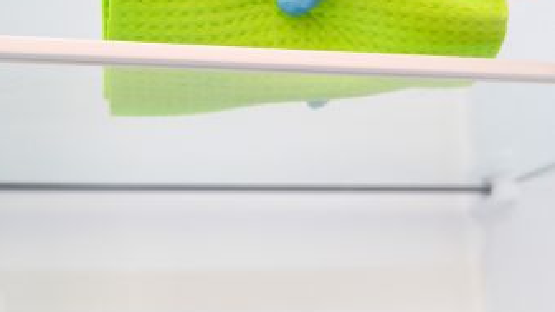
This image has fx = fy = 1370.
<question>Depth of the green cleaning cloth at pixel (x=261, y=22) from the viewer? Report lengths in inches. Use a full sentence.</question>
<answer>The distance between the lens and the green cleaning cloth at pixel (x=261, y=22) is 28.2 in.</answer>
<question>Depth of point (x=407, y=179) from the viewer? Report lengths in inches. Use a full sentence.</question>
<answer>The distance between the lens and point (x=407, y=179) is 38.0 in.</answer>
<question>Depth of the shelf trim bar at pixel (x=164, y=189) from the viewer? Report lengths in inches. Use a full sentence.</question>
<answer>The distance between the lens and the shelf trim bar at pixel (x=164, y=189) is 35.9 in.</answer>
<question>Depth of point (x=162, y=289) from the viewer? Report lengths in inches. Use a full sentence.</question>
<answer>The distance between the lens and point (x=162, y=289) is 35.4 in.</answer>
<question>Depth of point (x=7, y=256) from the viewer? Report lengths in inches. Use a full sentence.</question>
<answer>The distance between the lens and point (x=7, y=256) is 34.6 in.</answer>
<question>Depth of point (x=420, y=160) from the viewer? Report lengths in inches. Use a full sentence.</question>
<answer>The distance between the lens and point (x=420, y=160) is 38.3 in.</answer>
